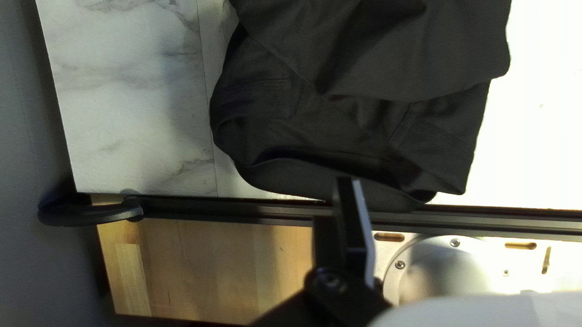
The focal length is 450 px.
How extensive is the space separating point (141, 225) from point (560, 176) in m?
0.416

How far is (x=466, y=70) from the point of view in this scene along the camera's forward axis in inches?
13.55

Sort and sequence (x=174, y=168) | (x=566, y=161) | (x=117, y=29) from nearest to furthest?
1. (x=566, y=161)
2. (x=117, y=29)
3. (x=174, y=168)

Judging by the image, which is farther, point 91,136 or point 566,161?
point 91,136

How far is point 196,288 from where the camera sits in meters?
0.505

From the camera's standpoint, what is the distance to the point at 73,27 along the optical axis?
430 mm

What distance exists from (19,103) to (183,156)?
6.56 inches

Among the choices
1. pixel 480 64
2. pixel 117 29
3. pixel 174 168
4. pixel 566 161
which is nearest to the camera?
pixel 480 64

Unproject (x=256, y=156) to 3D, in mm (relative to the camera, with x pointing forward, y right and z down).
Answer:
(385, -29, -6)

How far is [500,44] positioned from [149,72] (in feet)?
0.986

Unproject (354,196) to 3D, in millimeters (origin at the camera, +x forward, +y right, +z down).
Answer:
(127, 18, 9)

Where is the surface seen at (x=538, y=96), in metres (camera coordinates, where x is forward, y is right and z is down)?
(0.372, 0.203, -0.054)

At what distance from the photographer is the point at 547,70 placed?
36.5 cm

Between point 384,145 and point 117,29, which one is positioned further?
point 117,29

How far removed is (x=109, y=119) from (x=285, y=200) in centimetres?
19.2

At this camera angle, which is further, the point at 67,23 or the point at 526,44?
the point at 67,23

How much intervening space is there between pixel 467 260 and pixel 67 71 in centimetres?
41.1

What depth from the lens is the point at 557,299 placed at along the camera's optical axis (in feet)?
0.243

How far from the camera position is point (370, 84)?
35.0 cm

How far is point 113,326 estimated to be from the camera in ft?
1.943

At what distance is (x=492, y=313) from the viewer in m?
0.072

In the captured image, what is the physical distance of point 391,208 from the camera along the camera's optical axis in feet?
1.307

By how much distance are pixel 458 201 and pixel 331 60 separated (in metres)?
0.175
